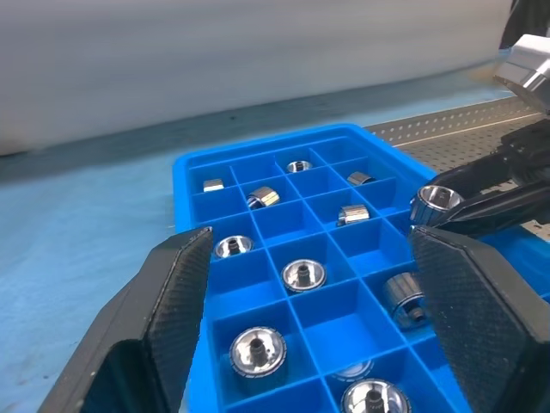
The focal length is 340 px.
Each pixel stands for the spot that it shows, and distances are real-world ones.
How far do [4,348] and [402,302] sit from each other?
0.983 ft

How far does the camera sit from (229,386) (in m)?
0.197

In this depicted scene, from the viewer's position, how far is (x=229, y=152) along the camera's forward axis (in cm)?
39.7

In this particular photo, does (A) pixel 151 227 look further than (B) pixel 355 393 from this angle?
Yes

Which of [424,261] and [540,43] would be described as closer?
[424,261]

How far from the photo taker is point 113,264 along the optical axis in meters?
0.328

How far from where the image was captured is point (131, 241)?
35.8 centimetres

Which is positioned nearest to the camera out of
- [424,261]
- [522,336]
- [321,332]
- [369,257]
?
[522,336]

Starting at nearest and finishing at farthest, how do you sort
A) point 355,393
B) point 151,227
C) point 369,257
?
point 355,393 → point 369,257 → point 151,227

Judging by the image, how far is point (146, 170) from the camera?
19.89 inches

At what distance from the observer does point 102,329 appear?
62mm

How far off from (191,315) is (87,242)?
34.0cm

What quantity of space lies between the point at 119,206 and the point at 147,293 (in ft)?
1.294

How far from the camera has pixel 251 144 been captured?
40.0 cm

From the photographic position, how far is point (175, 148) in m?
0.565

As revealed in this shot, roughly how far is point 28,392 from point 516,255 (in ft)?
1.119

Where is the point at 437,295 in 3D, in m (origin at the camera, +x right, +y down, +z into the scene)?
(0.043, 0.023, 0.088)

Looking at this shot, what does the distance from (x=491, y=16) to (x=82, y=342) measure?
0.986 m

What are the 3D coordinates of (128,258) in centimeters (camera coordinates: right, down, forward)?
(-14.7, 4.9, 33.3)

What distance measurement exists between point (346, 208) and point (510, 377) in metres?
0.248

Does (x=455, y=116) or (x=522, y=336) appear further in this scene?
(x=455, y=116)

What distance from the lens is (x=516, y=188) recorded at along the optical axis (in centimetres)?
22.0

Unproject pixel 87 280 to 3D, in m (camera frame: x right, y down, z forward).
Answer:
(-0.177, 0.066, 0.313)
